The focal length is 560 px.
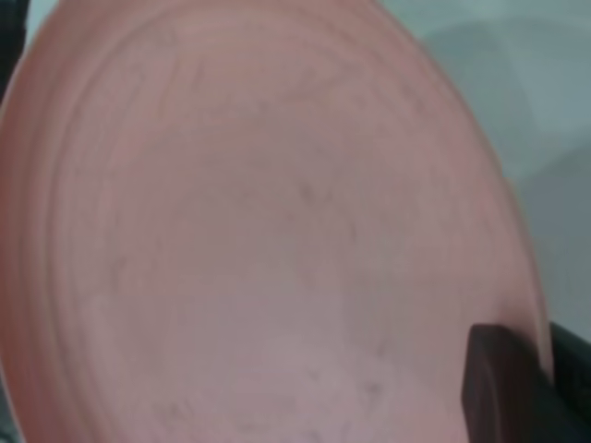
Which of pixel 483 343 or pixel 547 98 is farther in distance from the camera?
pixel 547 98

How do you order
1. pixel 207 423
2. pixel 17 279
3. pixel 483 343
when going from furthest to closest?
pixel 17 279 → pixel 207 423 → pixel 483 343

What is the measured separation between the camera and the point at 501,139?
0.213 m

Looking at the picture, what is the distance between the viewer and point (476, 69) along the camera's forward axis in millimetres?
221

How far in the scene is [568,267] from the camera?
195mm

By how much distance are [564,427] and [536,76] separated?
0.490 ft

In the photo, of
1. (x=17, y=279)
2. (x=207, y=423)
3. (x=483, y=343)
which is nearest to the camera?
(x=483, y=343)

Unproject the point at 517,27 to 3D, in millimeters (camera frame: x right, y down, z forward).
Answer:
(83, -73, 207)

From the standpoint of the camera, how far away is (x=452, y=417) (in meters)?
0.138

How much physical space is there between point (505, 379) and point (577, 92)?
0.131 m

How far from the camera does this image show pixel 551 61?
198 mm

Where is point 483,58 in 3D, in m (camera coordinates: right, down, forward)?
(0.074, -0.065, 0.218)

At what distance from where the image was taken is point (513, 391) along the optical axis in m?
0.096

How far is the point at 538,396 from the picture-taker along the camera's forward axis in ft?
0.310

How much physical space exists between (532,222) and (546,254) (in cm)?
1.2

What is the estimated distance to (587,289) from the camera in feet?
0.625

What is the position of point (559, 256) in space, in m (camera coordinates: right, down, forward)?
(0.094, 0.010, 0.198)

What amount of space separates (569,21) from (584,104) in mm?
30

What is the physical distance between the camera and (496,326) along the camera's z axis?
0.405 ft

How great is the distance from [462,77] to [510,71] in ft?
0.067
